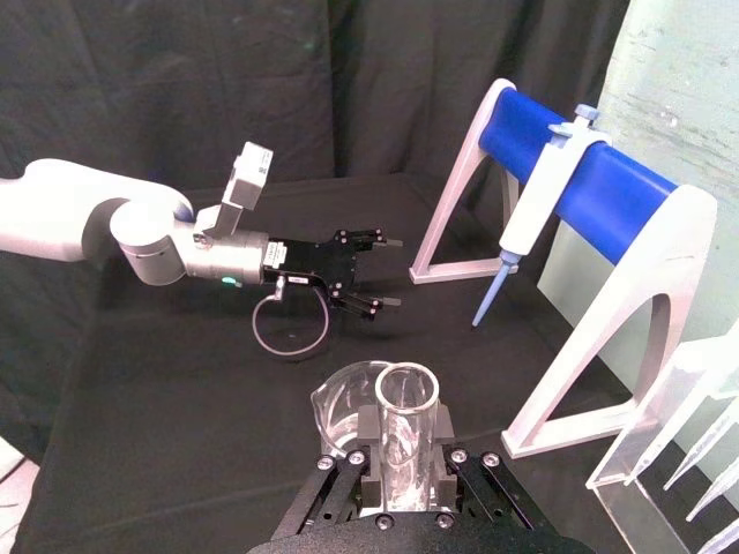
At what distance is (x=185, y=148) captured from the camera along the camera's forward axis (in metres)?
0.817

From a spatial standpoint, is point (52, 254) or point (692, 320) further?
point (692, 320)

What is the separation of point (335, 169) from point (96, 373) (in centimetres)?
57.0

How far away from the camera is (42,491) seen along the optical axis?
39.7 cm

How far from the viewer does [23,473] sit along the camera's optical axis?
1142mm

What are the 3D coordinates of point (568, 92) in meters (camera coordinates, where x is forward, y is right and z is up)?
(0.819, 0.363, 0.336)

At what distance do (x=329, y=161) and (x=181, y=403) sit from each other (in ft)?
1.809

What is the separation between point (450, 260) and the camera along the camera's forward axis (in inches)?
27.83

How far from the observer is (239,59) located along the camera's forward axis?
0.735 m

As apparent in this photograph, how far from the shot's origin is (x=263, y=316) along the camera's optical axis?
1.899 ft

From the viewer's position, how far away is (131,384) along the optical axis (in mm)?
488

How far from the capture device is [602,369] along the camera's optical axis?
0.535 m

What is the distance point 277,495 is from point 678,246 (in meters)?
0.377

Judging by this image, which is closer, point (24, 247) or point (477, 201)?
point (24, 247)

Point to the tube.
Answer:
[405, 406]

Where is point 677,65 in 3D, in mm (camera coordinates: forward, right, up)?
(691, 473, 326)

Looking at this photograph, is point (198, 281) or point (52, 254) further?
point (198, 281)

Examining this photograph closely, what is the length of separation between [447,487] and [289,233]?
0.639 metres
